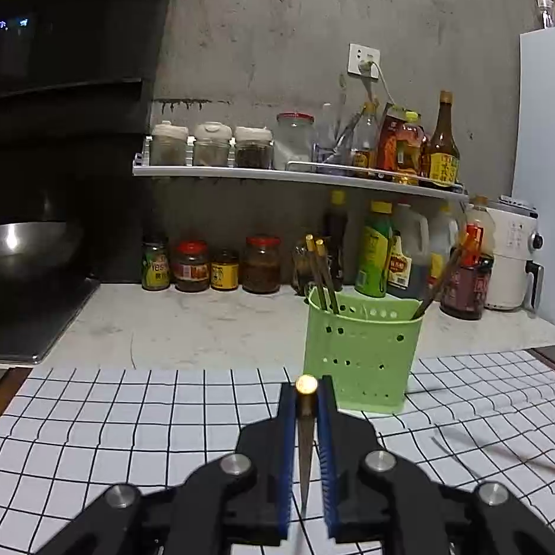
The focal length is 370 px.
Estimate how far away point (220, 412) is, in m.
0.420
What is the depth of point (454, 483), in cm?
33.1
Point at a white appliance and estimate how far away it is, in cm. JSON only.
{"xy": [518, 238], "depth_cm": 82.4}
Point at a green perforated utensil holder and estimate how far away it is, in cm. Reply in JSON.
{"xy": [363, 345], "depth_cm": 42.8}
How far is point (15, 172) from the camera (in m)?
0.646
